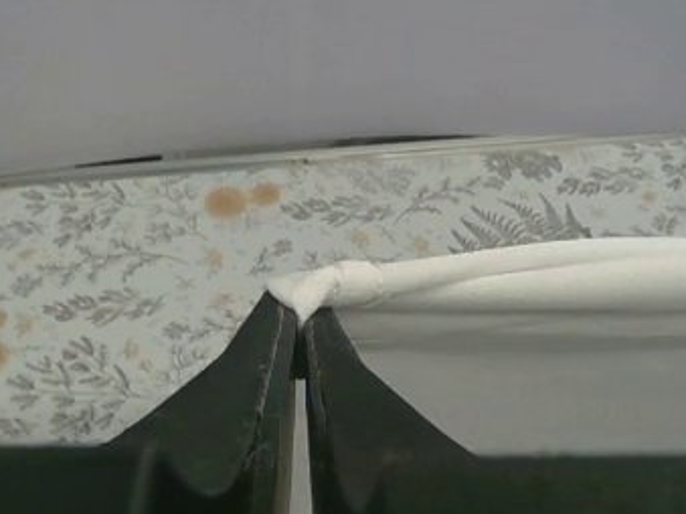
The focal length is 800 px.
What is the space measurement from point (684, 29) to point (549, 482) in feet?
2.763

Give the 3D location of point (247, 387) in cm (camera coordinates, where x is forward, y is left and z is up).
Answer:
(9.6, 1.2, -1.6)

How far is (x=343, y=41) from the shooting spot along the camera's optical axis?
0.731 m

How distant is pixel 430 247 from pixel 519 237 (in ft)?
0.289

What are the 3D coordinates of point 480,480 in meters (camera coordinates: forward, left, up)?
(0.033, -0.006, -0.009)

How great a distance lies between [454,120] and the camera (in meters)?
0.839

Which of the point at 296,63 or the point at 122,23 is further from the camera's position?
the point at 296,63

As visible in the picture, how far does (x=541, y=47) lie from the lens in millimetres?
771

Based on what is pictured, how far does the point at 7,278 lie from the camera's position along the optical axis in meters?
0.712

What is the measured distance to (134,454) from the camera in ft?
0.111

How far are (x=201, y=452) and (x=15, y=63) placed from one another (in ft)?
2.296

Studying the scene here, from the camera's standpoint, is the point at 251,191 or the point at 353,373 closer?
the point at 353,373

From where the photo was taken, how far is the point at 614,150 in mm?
846

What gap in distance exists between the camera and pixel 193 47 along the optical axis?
0.708m

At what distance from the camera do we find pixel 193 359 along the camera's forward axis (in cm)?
67.8

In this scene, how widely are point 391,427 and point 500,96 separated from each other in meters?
0.773

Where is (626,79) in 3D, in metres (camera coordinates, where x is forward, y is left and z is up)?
(0.823, -0.292, 0.183)

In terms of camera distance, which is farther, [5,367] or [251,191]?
[251,191]

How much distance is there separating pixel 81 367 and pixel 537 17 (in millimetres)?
517

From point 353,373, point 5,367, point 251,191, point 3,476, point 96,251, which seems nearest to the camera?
point 3,476

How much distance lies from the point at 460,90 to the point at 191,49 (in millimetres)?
274

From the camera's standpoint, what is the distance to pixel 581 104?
84.4cm

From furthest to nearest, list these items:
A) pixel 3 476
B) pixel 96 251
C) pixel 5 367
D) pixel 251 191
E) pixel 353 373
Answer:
pixel 251 191
pixel 96 251
pixel 5 367
pixel 353 373
pixel 3 476
